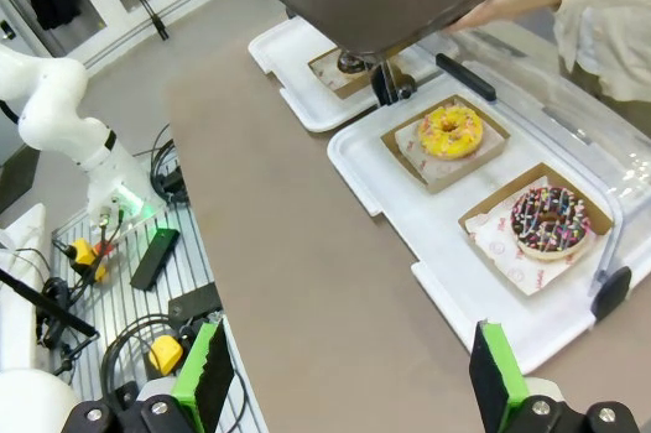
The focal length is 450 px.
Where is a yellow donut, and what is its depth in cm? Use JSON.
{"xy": [451, 130], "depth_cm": 62.4}
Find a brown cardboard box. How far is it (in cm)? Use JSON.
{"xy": [473, 163], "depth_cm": 58.5}
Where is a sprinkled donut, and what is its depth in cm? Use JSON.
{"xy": [550, 223], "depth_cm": 46.8}
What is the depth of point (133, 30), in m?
3.81
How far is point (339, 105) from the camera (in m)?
0.78
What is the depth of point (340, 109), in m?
0.77
